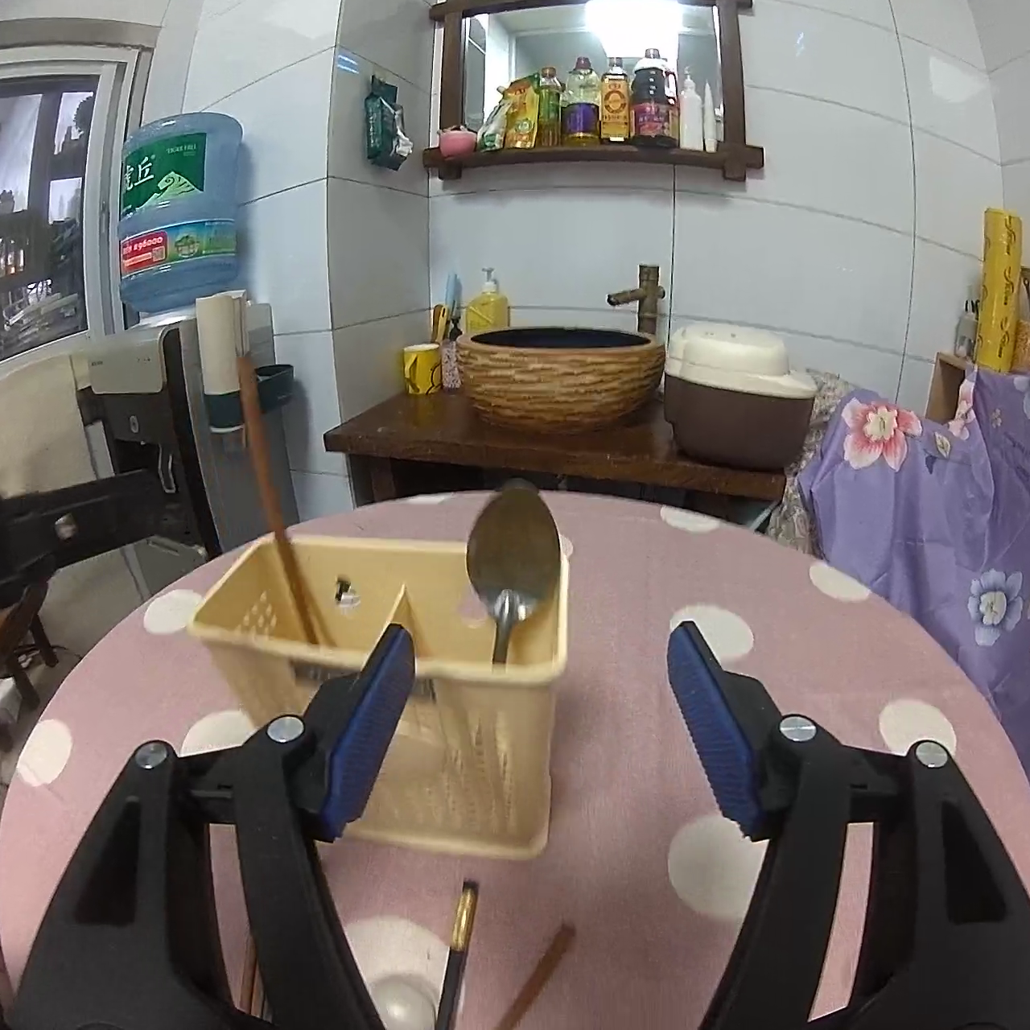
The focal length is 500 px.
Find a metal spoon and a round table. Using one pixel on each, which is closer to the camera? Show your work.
Metal spoon: at (513, 556), depth: about 19.2 cm
Round table: at (863, 628), depth: about 36.6 cm
Depths: 19.2 < 36.6
Closer to the camera: metal spoon
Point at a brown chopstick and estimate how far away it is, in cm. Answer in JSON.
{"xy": [265, 478], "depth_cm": 20.1}
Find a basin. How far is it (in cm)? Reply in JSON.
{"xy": [562, 379], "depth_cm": 74.4}
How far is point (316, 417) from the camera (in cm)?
92.3
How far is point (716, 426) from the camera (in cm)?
65.6
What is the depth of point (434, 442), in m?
0.806
